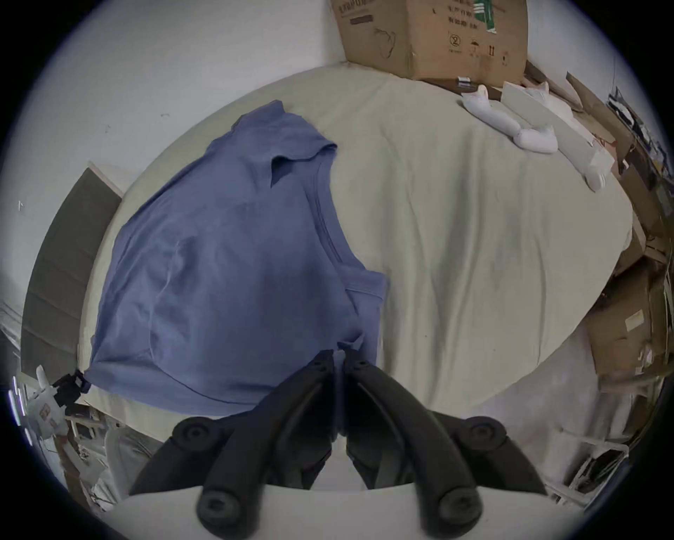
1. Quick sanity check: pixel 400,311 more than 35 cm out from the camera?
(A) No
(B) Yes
(A) No
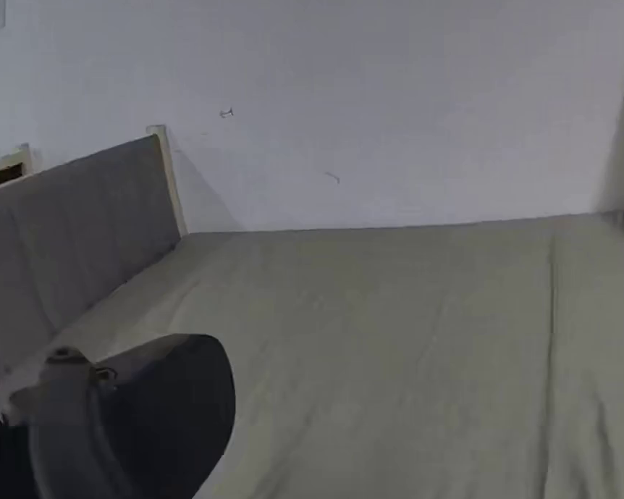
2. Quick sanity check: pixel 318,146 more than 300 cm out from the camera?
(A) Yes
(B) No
(B) No
